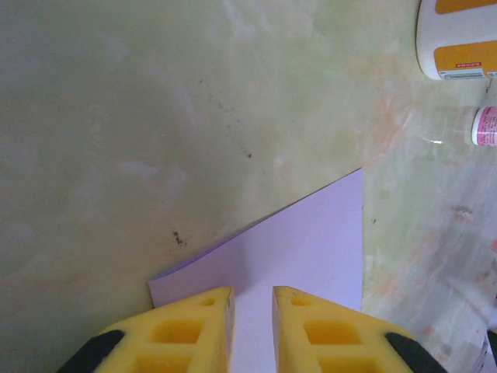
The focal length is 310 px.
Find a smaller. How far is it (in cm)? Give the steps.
Position in the image: (484, 126)
Opposite edges: (484, 107), (484, 145)
Size in the image = 145 - 107 = 38 px
Physical size ≈ 2.8 cm
Depth = focal length · physical size / size in the image = 310 · 2.8 / 38 = 22.8 cm
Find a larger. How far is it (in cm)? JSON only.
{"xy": [459, 35], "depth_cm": 12.6}
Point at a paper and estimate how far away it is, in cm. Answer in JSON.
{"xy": [311, 241], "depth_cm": 11.7}
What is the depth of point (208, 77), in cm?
7.4
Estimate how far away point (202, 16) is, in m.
0.07
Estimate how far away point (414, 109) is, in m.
0.15
